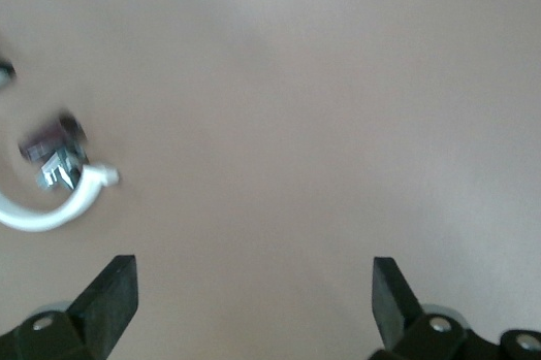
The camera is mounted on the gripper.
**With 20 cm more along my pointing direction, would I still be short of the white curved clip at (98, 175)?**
Yep.

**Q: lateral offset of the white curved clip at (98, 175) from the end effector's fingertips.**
Left: 18.2 cm.

